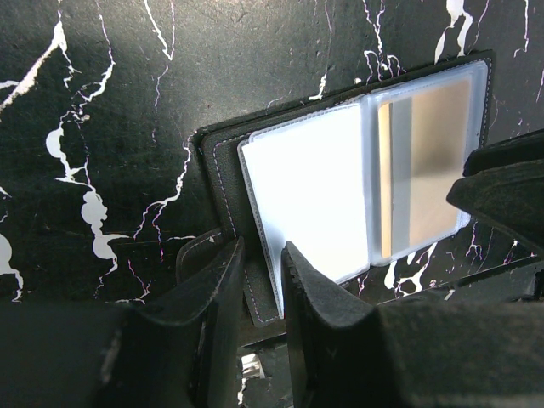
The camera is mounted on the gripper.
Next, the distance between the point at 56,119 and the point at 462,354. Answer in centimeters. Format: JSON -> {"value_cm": 12.1}
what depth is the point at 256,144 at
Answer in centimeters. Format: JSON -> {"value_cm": 12.9}
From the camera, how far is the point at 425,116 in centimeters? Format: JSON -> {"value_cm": 15.8}
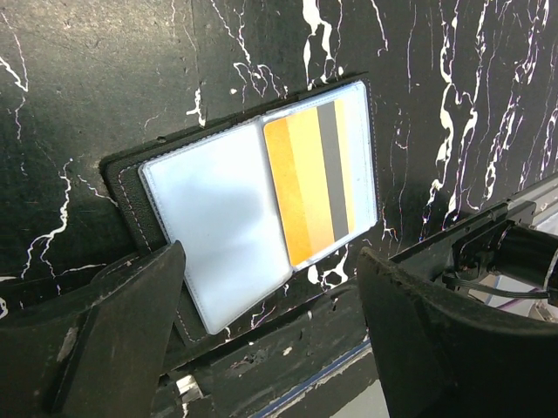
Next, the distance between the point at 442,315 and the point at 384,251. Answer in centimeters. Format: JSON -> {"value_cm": 20.3}
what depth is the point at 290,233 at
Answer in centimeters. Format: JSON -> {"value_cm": 19.4}
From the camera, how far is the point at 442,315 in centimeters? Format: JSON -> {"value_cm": 7.7}
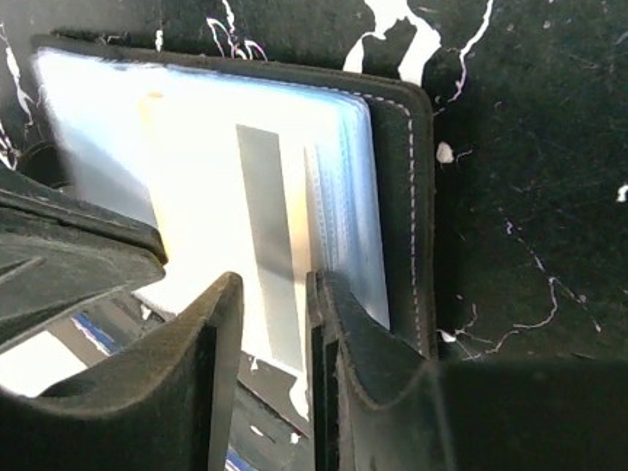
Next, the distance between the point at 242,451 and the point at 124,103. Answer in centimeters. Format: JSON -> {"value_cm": 19.1}
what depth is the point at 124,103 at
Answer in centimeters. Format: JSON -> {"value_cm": 16.6}
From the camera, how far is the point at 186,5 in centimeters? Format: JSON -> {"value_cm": 14.5}
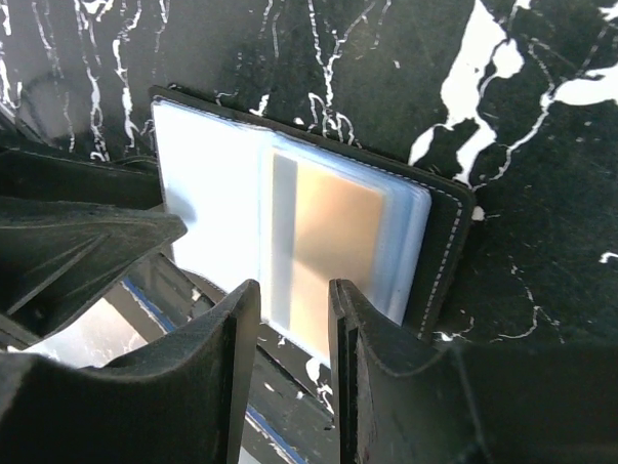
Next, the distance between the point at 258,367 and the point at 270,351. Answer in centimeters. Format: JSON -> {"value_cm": 2.9}
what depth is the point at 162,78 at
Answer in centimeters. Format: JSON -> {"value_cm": 19.2}
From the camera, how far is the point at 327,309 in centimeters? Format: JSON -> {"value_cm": 16.5}
